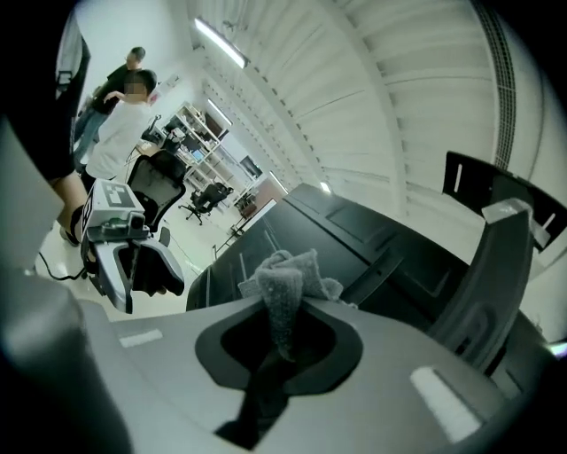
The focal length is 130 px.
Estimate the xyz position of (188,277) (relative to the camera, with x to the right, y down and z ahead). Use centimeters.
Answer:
(-143.3, 75.0, 168.4)

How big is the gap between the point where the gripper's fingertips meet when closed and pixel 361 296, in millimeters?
135

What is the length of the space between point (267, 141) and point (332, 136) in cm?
243.1

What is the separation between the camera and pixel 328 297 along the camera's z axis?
0.09 metres

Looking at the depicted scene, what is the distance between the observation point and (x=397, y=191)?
4.513 feet

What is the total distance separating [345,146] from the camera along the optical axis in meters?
1.68

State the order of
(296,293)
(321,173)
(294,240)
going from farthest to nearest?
(321,173), (294,240), (296,293)

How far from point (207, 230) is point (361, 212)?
11.647 feet

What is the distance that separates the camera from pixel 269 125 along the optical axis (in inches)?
114.29

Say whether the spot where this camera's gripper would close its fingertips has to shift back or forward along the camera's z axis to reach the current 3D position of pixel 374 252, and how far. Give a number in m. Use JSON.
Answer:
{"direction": "forward", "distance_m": 0.117}

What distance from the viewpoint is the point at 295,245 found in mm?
347

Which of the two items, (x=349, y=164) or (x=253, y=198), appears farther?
(x=253, y=198)

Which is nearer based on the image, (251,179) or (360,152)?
(360,152)

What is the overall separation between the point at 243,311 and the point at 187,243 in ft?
9.11

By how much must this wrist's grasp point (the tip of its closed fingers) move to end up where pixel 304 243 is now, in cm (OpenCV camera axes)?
(5.7, -1.1, 22.7)

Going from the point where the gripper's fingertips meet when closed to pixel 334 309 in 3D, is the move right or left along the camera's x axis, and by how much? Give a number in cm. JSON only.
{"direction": "right", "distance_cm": 3.7}

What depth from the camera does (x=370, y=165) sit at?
152.1 cm

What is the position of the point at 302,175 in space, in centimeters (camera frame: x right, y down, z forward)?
(54.4, -154.3, 382.8)

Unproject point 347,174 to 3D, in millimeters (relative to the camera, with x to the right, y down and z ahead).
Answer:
(1113, -924, 2139)

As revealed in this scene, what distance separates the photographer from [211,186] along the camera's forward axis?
2678mm

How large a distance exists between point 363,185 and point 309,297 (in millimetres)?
2419

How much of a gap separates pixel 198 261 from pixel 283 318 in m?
2.60

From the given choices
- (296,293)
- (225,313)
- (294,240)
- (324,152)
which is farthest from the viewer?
(324,152)

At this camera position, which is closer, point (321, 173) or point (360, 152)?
point (360, 152)

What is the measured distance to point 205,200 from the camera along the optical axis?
2.75m

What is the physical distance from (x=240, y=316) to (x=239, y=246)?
48.0cm

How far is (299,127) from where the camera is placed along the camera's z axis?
2.17 metres
